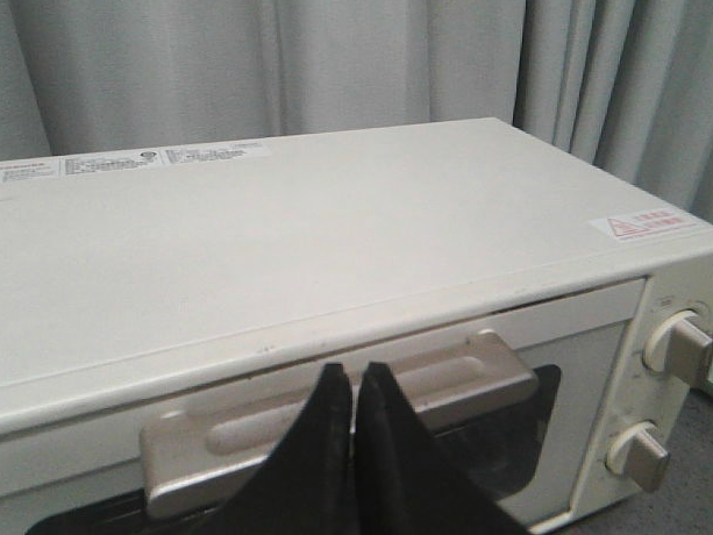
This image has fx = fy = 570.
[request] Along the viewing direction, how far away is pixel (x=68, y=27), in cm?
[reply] Measured from the camera, pixel (x=68, y=27) is 39cm away.
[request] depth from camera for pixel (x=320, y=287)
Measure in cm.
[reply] From the viewpoint of this photo, pixel (x=320, y=287) is 22cm away.
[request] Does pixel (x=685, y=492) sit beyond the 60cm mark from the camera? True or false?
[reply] false
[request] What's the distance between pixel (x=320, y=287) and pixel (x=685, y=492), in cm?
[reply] The 3D distance between pixel (x=320, y=287) and pixel (x=685, y=492) comes to 32cm.
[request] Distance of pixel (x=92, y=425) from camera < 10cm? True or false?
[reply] false
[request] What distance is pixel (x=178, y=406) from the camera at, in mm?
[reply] In camera coordinates, pixel (x=178, y=406) has a depth of 185mm.
